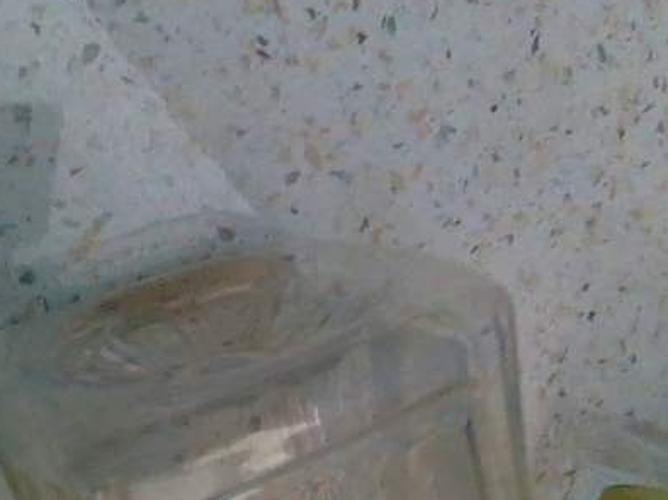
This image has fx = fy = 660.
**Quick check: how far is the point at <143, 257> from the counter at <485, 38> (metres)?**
0.081 metres

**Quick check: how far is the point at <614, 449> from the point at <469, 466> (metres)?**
0.046 metres

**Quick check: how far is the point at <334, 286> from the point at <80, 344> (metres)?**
0.047 metres

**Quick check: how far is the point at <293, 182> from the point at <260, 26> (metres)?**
0.027 metres

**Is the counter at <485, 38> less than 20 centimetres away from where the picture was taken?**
yes

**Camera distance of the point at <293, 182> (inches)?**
4.7 inches

